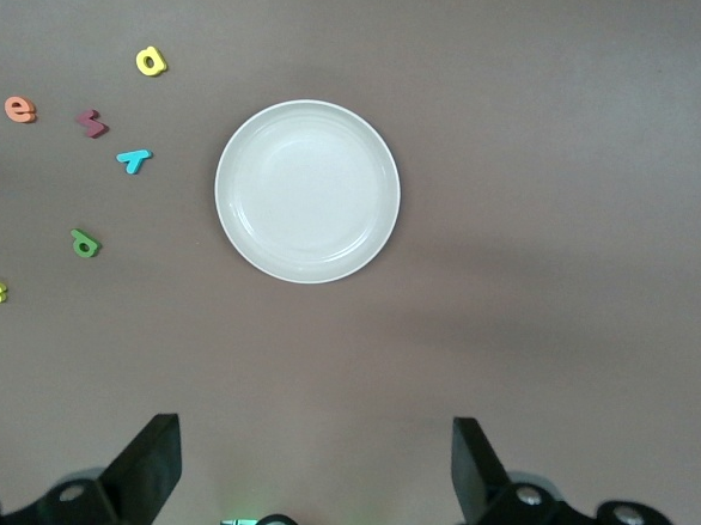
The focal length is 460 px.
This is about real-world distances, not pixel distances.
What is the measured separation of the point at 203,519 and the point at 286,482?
0.14m

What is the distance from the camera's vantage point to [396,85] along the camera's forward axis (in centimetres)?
49.0

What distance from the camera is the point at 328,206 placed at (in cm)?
52.2

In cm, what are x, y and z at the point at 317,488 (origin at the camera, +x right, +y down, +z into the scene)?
(-4.5, 31.3, 64.1)

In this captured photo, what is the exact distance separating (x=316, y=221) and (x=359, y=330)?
146 millimetres

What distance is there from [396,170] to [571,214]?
0.22 metres

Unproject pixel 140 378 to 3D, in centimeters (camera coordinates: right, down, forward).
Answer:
(-26.7, 14.8, 58.7)

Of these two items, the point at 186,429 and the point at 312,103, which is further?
the point at 186,429

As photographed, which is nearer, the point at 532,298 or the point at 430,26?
the point at 430,26

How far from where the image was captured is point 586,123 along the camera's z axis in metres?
0.51

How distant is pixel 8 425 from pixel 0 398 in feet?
0.13

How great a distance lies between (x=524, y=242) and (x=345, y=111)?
0.26 m

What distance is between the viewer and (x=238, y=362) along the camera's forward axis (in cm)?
58.2

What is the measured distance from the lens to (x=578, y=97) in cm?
49.7

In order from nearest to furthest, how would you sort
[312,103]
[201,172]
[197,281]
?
[312,103] → [201,172] → [197,281]

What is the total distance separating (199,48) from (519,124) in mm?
351

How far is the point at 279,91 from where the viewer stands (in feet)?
1.61

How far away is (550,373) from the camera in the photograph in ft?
1.95

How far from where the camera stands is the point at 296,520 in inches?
25.83

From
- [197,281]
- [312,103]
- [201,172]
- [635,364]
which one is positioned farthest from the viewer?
[635,364]

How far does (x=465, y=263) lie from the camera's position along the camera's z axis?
1.802 ft

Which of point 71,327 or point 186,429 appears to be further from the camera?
point 186,429

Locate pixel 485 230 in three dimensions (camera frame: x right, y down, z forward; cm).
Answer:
(15.7, -3.8, 53.8)
